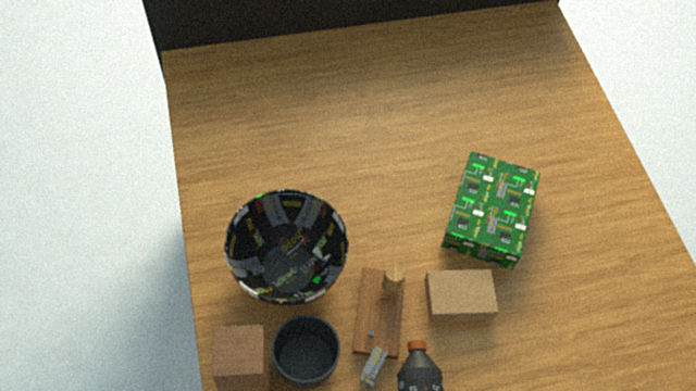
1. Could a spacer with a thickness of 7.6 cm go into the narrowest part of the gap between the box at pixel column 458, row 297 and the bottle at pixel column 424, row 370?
Nope.
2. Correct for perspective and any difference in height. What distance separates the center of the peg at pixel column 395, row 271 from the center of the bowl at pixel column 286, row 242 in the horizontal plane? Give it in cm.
17.8 cm.
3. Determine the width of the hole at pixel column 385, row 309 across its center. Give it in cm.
3.7 cm.
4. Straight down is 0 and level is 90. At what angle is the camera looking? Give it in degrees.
30°.
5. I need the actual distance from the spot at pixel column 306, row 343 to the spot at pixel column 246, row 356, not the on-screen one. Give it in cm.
19.9 cm.
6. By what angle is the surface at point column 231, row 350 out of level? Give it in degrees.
0°.
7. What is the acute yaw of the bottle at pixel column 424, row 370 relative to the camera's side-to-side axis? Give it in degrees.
88°.
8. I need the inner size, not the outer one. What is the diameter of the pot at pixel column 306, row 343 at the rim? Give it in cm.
9.7 cm.
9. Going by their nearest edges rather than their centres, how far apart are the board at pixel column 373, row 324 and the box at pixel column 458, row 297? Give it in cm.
3.4 cm.
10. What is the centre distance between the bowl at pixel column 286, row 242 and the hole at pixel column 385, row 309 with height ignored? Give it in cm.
18.0 cm.
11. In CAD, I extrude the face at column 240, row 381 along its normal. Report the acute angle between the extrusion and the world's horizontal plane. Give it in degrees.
0°.
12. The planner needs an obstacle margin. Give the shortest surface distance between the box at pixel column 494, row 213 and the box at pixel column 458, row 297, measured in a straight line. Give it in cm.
2.9 cm.
